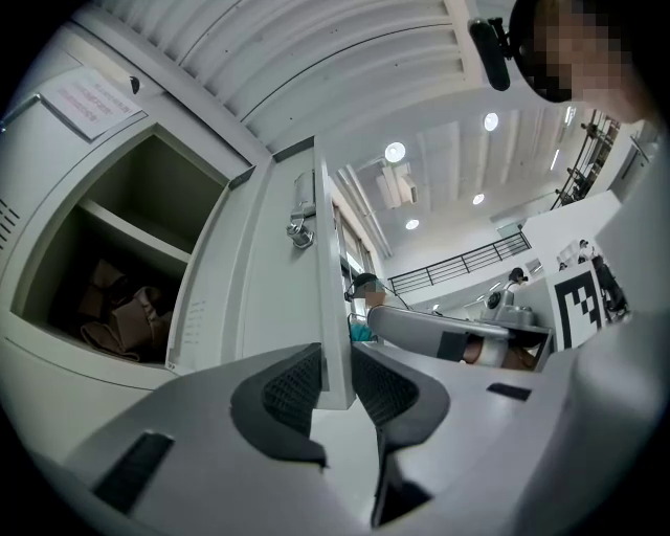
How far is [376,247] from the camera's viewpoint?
5.534 meters

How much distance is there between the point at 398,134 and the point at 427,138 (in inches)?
127.46

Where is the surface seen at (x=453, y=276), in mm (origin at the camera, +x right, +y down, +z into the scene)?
(3413, 278, 3963)

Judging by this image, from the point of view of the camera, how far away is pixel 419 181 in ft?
12.208

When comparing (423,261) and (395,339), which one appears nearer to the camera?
(395,339)

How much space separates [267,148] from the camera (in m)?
1.090

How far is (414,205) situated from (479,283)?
292.5 centimetres

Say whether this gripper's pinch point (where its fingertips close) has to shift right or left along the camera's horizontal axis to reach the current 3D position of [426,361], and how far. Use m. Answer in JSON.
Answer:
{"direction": "right", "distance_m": 0.038}

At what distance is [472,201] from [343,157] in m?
5.417

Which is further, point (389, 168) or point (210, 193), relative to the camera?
point (389, 168)

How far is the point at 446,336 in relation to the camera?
78 mm

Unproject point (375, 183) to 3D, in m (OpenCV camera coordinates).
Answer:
(1.031, -2.195, 3.798)

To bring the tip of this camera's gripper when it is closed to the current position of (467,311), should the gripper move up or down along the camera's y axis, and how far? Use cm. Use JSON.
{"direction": "down", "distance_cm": 134.6}

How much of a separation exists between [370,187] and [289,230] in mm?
4379

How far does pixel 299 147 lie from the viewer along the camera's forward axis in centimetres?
27.3

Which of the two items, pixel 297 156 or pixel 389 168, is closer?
pixel 297 156

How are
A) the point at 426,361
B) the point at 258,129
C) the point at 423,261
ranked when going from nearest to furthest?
the point at 426,361 → the point at 258,129 → the point at 423,261

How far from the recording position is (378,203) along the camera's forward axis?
4.298m

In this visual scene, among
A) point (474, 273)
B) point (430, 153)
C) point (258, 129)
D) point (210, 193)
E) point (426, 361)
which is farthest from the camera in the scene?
point (474, 273)

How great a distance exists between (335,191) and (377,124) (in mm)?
2765

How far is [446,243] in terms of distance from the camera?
167.67 inches

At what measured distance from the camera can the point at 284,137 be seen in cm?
103.9

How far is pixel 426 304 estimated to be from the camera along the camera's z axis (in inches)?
167.93

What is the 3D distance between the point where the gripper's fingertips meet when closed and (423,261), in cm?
526.1

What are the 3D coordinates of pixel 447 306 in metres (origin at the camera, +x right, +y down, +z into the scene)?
(3.608, 1.261, 4.426)

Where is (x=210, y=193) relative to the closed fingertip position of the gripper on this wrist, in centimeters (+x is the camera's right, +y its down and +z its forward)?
(-34.7, -25.5, 23.0)

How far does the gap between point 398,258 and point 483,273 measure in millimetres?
2632
